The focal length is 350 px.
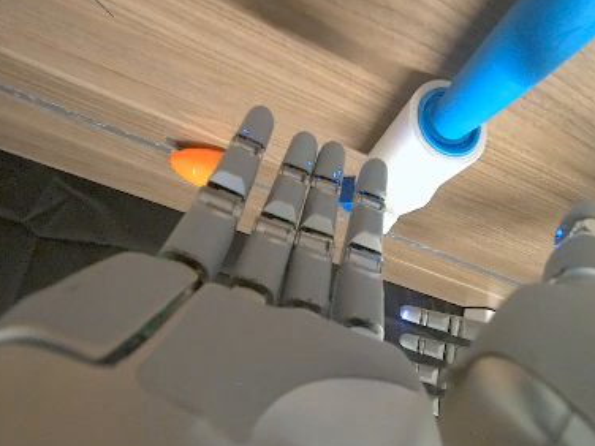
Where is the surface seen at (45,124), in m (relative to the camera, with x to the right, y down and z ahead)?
(-0.283, -0.103, 0.409)

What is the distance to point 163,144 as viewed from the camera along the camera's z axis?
0.383 metres

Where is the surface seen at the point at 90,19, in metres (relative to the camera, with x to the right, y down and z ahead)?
(-0.132, -0.121, 0.232)

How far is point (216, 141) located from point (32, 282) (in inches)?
15.80

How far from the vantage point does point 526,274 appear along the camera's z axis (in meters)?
0.493

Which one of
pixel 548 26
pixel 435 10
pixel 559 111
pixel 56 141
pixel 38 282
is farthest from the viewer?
pixel 38 282

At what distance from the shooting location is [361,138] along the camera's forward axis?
11.11 inches

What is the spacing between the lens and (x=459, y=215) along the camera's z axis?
36.9 centimetres

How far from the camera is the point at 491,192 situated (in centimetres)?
30.8

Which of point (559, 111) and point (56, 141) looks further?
point (56, 141)

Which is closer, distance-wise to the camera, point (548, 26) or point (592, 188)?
point (548, 26)

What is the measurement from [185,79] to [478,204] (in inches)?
11.08

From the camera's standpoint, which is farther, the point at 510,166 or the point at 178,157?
the point at 178,157

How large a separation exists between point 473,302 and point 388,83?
669 mm

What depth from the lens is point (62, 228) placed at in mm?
569

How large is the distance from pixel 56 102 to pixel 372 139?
0.304m

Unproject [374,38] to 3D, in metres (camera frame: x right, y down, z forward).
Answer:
(0.043, -0.093, 0.192)

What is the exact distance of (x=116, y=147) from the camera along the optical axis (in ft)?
1.381

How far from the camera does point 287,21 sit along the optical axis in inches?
7.71

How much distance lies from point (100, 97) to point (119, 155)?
0.130 meters

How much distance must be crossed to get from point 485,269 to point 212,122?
0.436 m

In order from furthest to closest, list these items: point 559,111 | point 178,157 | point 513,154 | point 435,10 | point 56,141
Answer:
point 56,141 > point 178,157 > point 513,154 > point 559,111 > point 435,10

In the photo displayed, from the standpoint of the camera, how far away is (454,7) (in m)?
0.163
